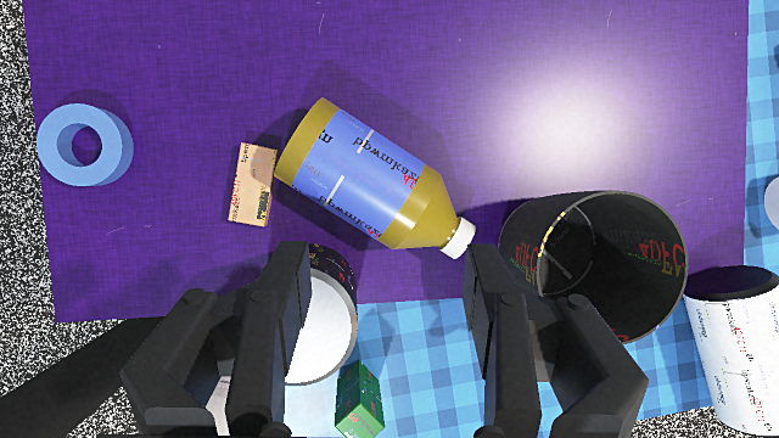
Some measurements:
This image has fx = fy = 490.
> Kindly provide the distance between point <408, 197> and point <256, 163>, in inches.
about 4.9 inches
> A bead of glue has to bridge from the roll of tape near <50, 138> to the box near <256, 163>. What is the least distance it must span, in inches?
about 3.3 inches
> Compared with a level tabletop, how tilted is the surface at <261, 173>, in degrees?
about 0 degrees
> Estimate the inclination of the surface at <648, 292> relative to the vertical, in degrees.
about 3 degrees
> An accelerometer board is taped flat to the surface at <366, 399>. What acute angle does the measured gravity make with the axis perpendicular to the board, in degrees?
about 89 degrees
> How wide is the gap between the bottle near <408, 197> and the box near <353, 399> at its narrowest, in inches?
about 4.0 inches
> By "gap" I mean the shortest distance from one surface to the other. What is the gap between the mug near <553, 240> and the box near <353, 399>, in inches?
about 3.9 inches
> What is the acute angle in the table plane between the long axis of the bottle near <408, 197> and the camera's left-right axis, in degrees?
about 32 degrees
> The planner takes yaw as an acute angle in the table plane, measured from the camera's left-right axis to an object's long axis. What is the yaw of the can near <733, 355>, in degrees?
about 71 degrees
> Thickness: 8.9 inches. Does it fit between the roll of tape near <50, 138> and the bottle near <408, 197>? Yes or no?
no
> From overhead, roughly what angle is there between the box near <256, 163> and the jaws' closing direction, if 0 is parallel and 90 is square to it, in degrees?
about 80 degrees
